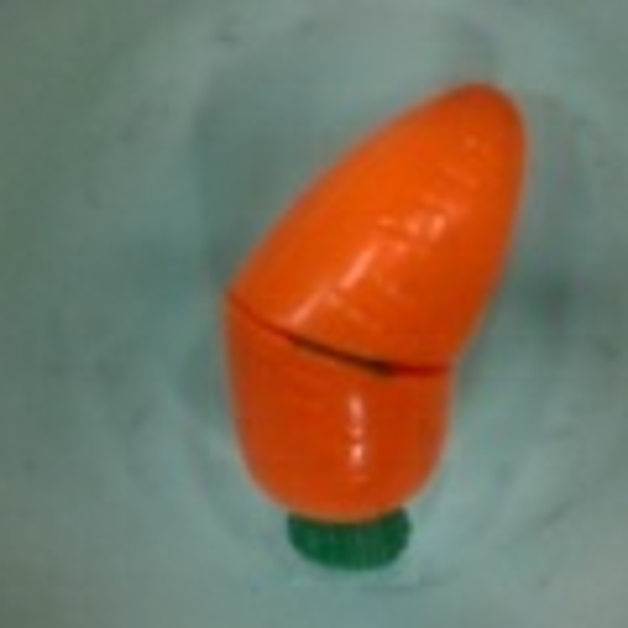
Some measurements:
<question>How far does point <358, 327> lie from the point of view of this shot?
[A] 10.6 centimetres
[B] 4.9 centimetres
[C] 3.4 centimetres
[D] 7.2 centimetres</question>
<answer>[A] 10.6 centimetres</answer>
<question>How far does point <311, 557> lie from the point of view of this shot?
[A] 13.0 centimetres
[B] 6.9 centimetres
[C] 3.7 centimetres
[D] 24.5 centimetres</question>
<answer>[A] 13.0 centimetres</answer>
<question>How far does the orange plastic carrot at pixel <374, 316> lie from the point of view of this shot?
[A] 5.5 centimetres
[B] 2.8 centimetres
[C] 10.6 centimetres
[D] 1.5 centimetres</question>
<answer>[C] 10.6 centimetres</answer>
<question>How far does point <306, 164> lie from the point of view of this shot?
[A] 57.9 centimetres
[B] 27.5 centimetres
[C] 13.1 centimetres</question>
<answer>[C] 13.1 centimetres</answer>
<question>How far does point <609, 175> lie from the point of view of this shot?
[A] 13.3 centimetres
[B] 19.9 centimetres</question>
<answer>[A] 13.3 centimetres</answer>
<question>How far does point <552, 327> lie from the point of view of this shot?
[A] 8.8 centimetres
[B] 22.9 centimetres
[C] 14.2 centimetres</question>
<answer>[C] 14.2 centimetres</answer>
